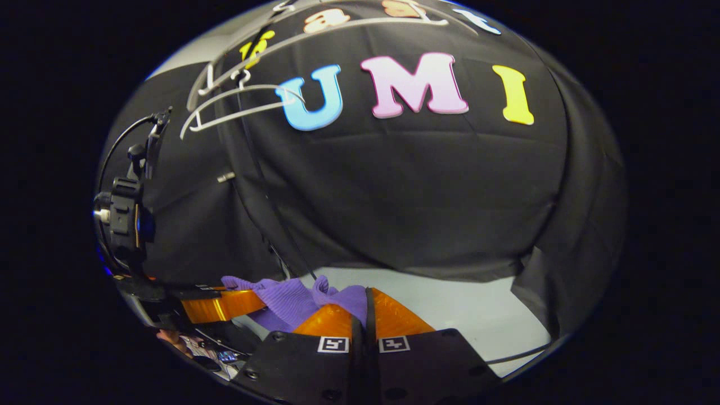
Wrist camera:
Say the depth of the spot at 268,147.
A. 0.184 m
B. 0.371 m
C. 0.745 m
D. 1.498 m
C.

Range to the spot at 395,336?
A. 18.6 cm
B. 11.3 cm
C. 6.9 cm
C.

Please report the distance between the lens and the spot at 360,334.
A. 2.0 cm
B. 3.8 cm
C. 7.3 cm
C.

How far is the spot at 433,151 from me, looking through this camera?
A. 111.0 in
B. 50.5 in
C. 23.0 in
C.

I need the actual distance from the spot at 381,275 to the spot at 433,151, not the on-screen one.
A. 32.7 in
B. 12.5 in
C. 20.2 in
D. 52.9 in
A.

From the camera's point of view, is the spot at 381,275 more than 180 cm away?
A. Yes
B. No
B.

